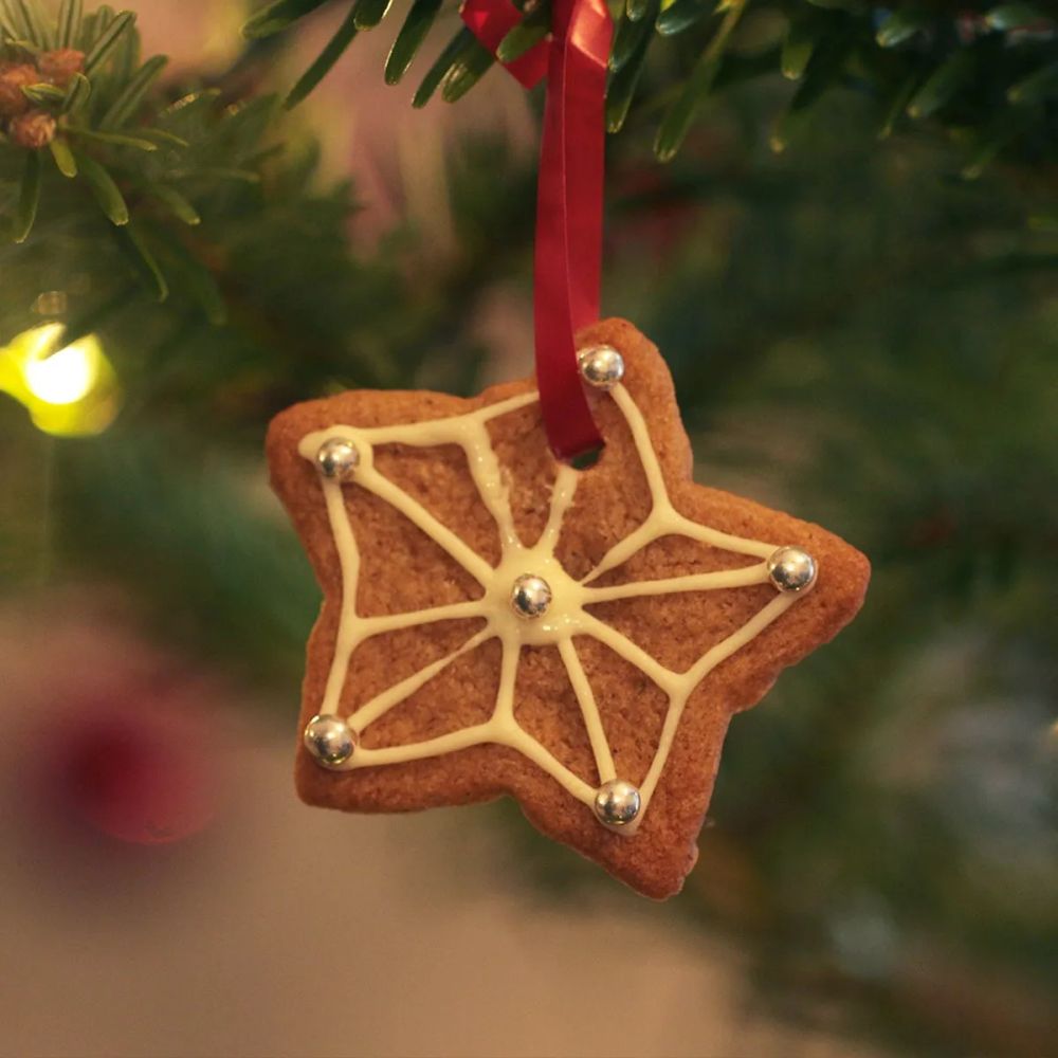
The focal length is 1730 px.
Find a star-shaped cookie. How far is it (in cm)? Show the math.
Position in the image: (543, 607)
Edges: (297, 531), (771, 679)
Apparent size = √((771 - 297)² + (679 - 531)²) = 497 px
True size ≈ 5.4 cm
Depth = focal length × true size / apparent size = 1730 × 5.4 / 497 = 18.8 cm
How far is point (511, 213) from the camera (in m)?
0.219
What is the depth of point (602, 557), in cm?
18.8
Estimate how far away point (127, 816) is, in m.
0.240
